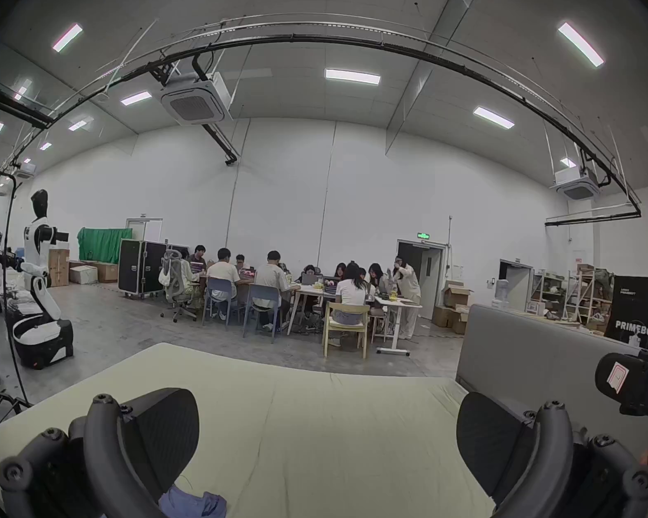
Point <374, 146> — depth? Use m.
6.25
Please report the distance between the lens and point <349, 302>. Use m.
2.86
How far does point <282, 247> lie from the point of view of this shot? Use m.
6.05
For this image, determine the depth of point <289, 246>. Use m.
6.05
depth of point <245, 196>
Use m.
6.11
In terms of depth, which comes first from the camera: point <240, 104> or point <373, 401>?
point <373, 401>
